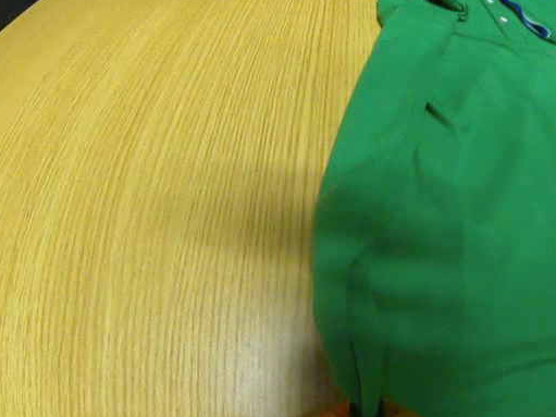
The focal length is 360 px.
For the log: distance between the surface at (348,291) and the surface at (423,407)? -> 7.1 cm
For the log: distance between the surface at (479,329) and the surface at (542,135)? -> 17.0 cm
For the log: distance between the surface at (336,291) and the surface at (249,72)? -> 19.0 cm
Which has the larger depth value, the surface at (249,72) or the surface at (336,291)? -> the surface at (249,72)
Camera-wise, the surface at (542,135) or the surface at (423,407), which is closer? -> the surface at (423,407)
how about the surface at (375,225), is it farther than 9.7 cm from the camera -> yes
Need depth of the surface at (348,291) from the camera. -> 15.1 cm
